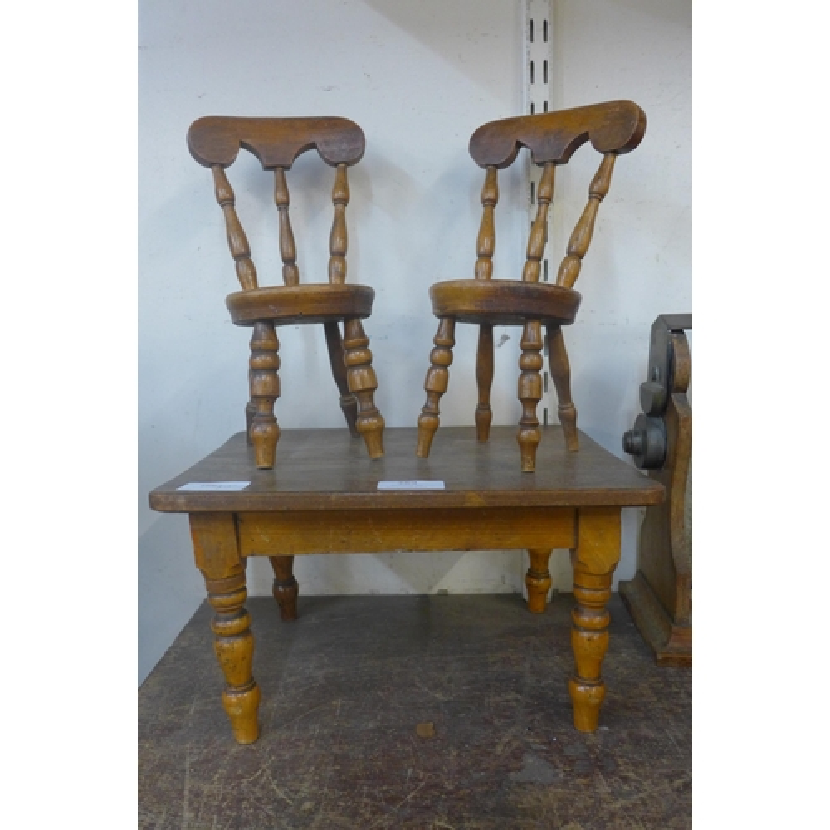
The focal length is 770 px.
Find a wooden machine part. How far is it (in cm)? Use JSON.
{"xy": [676, 513], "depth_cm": 64.8}
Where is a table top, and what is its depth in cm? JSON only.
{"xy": [404, 477], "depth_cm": 55.1}
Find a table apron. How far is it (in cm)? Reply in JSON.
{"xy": [405, 532], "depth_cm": 53.6}
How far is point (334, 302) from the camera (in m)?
0.550
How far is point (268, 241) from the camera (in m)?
0.760
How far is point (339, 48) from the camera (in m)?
0.742
